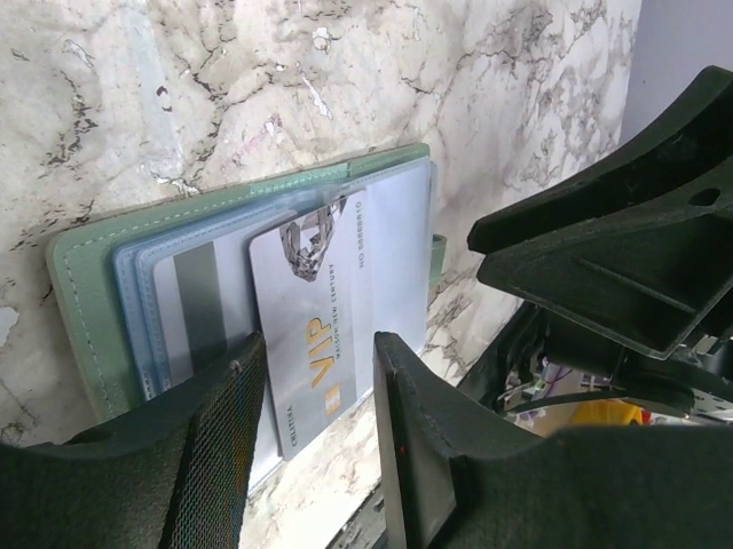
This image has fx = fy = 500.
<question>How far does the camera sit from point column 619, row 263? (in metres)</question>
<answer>0.197 metres</answer>
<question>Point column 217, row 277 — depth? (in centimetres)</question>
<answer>12.9 centimetres</answer>
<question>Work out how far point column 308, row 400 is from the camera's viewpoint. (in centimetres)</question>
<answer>17.3 centimetres</answer>
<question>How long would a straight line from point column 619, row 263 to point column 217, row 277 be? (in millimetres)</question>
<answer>154 millimetres</answer>
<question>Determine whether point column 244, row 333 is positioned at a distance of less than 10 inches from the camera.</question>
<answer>yes</answer>
